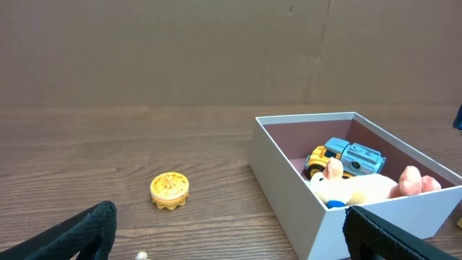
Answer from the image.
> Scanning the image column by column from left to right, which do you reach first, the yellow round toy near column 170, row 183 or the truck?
The yellow round toy.
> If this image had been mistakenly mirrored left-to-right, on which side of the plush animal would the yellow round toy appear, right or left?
Right.
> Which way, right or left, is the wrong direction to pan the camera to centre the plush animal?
Left.
